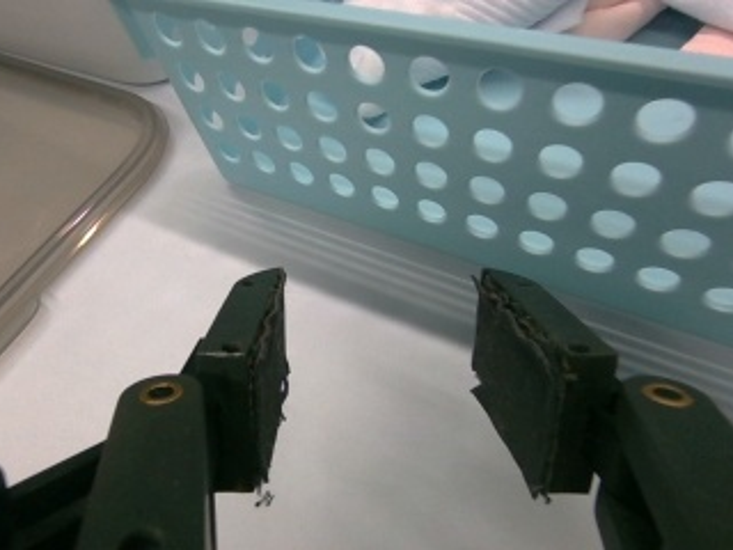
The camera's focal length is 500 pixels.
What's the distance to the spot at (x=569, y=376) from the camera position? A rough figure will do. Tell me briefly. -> The spot at (x=569, y=376) sits about 72 millimeters away.
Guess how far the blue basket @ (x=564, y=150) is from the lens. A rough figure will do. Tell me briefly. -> Around 107 millimeters.
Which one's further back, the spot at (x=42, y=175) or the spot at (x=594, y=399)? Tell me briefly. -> Probably the spot at (x=42, y=175).
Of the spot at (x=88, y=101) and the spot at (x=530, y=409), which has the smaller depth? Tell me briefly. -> Closer: the spot at (x=530, y=409)
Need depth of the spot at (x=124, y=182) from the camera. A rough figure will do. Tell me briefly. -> Maybe 197 millimeters.
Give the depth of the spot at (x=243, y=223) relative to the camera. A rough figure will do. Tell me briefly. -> 181 millimeters or so.
